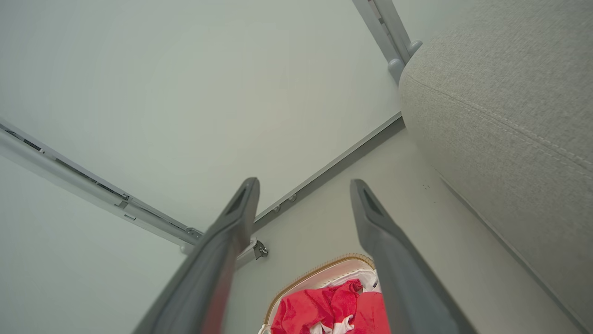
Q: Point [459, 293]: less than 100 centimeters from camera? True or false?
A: True
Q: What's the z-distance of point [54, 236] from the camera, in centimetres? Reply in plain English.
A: Point [54, 236] sits 55.3 centimeters from the camera.
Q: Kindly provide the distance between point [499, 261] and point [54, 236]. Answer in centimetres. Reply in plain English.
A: The 3D distance between point [499, 261] and point [54, 236] comes to 100.5 centimeters.
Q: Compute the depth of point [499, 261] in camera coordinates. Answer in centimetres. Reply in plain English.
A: Point [499, 261] appears at a camera distance of 40.3 centimeters.
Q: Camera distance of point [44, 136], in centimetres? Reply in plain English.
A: The camera sees point [44, 136] at a depth of 66.4 centimeters.
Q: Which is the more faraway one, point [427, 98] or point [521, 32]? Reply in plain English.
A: Of point [427, 98] and point [521, 32], the more distant from the viewpoint is point [427, 98].
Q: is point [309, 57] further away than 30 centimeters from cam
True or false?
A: True
